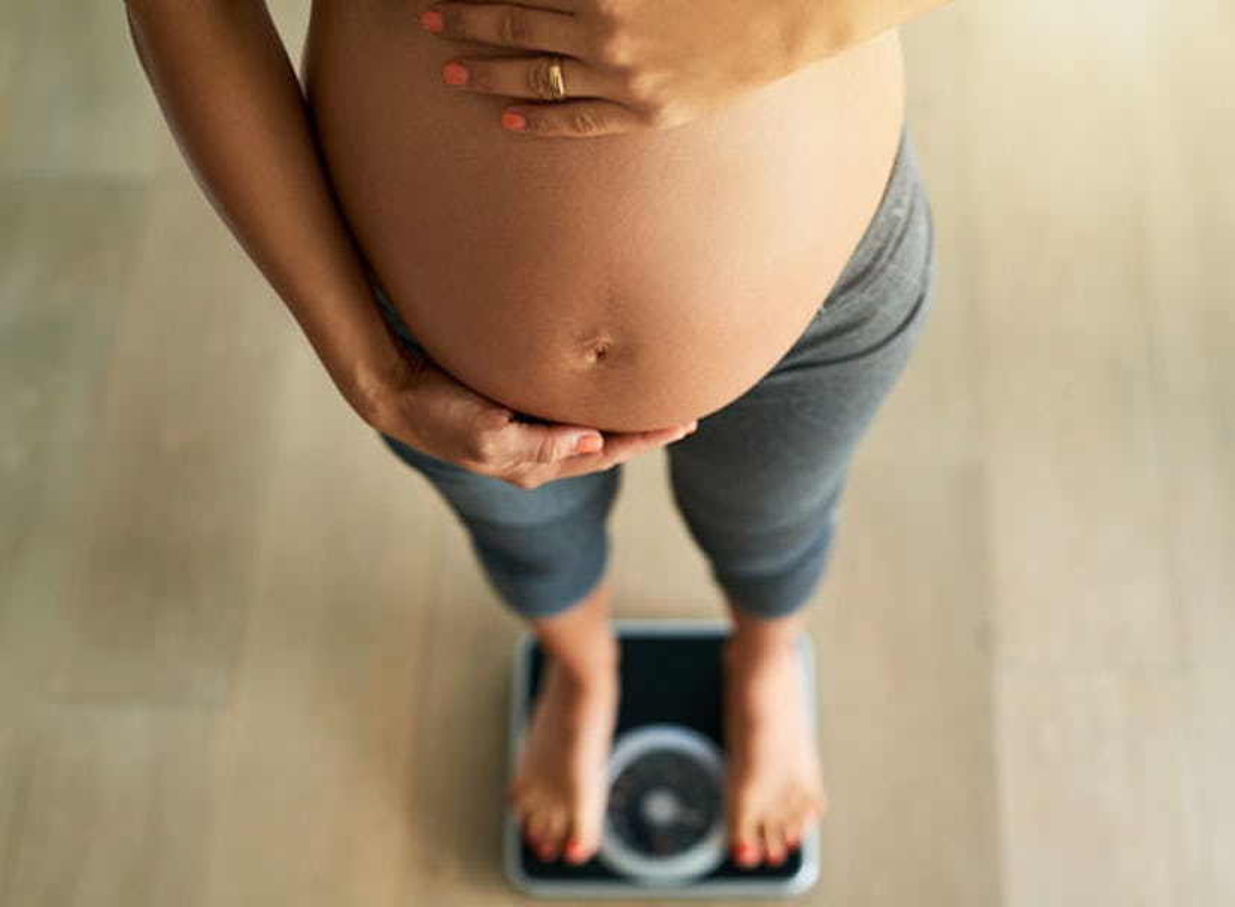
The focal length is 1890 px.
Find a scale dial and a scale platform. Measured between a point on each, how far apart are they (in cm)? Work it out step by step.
Scale dial: pixel (664, 806), depth ≈ 169.4 cm
Scale platform: pixel (658, 776), depth ≈ 171.0 cm
Offset across the image ≈ 2.5 cm
Depth offset = 171.0 - 169.4 = 1.6 cm
Total distance = √(offset across the image² + depth offset²) = √(2.5² + 1.6²) = 3.0 cm
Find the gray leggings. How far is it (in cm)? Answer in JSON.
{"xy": [731, 451], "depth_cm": 127.9}
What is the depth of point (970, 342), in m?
1.900
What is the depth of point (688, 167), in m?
1.064
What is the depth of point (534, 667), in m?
1.764
